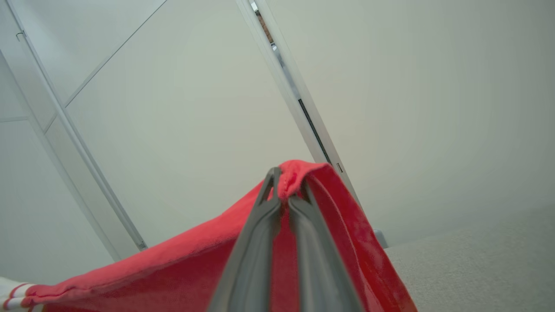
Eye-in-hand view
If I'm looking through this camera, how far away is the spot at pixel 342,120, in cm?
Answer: 65.1 centimeters
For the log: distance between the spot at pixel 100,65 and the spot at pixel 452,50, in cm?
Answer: 117.8 centimeters
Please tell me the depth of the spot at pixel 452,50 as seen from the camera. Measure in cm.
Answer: 52.9 centimeters
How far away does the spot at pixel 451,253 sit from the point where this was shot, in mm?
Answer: 341 millimeters
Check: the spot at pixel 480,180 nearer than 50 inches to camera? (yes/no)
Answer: Yes
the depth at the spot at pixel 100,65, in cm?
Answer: 81.2 centimeters
